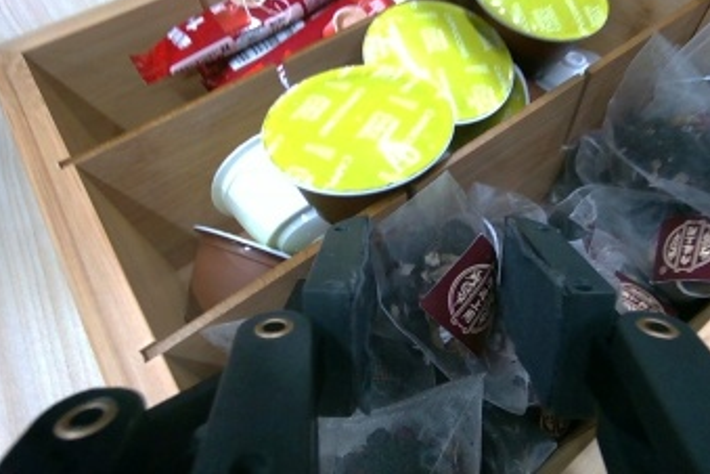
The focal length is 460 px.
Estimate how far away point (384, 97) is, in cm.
12.8
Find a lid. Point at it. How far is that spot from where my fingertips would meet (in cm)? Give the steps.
Where the fingertips would meet: at (432, 256), depth ~ 11.2 cm
Lid: at (430, 38), depth ~ 15.7 cm
Forward = object depth - fingertip depth = 15.7 - 11.2 = 4.5 cm
Right of the fingertips ~ 0.3 cm
Down from the fingertips ~ -7.2 cm
Total distance = sqrt(forward**2 + right**2 + down**2) = sqrt(4.5**2 + 0.3**2 + (-7.2)**2) = 8.5 cm
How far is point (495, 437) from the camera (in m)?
0.109
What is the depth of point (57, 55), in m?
0.168
